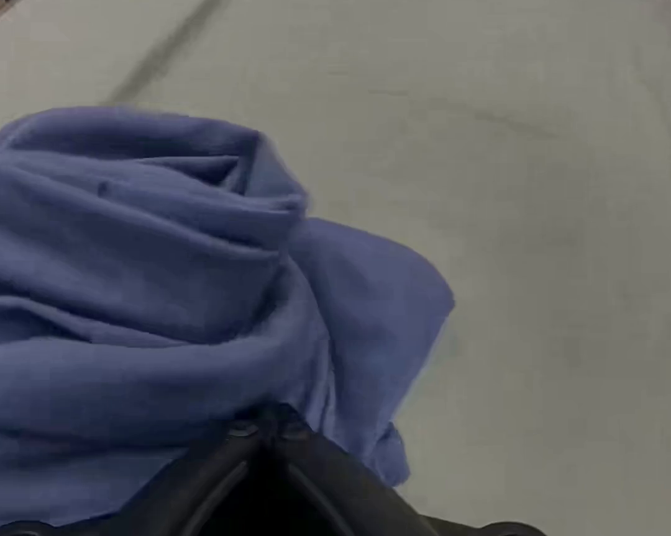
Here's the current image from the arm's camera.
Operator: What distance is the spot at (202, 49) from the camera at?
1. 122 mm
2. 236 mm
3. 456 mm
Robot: 2.
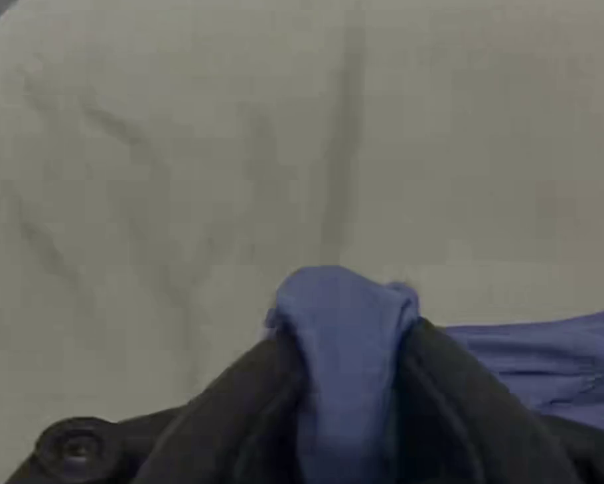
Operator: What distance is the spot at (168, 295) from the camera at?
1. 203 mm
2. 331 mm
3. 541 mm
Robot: 2.
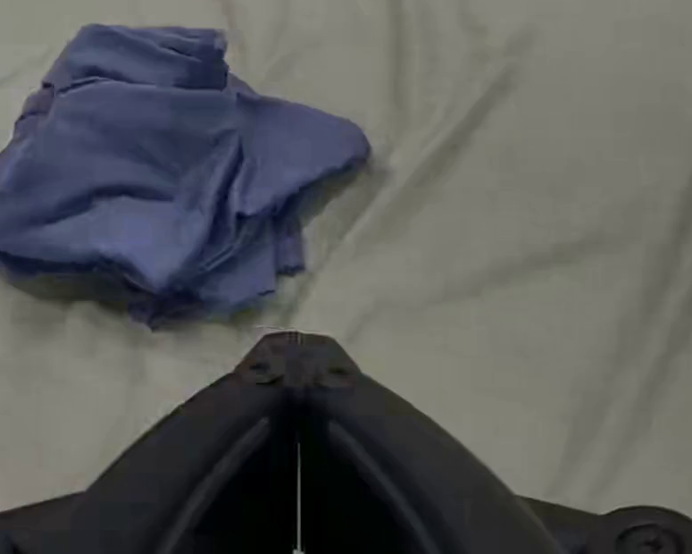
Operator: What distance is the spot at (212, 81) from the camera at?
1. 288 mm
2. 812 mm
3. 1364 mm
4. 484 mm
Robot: 1.
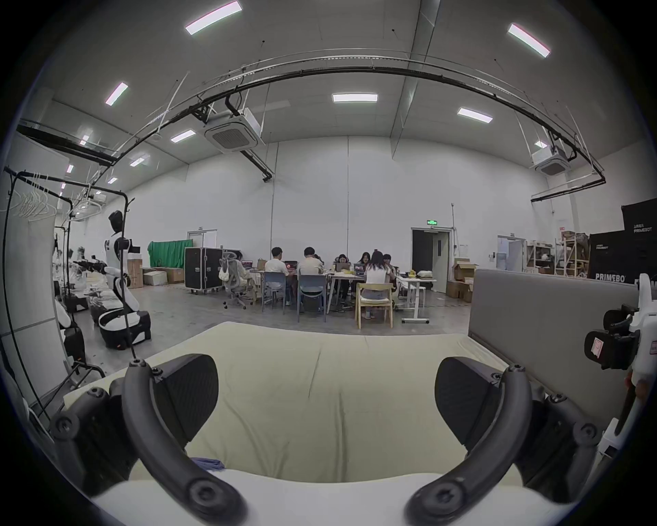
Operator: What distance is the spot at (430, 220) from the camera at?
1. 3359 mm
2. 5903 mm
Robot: 2.
